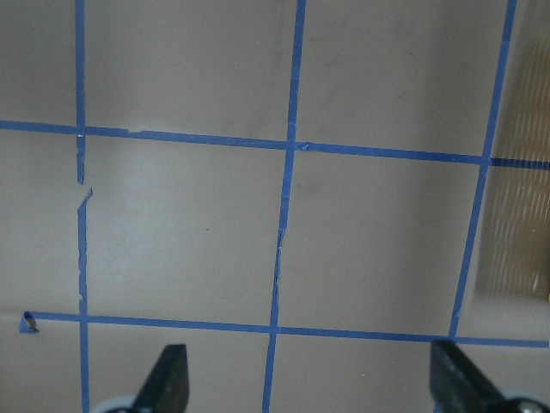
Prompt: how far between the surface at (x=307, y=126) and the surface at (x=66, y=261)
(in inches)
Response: Around 13 in, point to point.

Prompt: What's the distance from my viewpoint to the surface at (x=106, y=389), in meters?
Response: Its depth is about 0.54 m.

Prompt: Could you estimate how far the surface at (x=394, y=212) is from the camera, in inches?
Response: 19 in, roughly.

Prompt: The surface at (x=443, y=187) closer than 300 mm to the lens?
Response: no

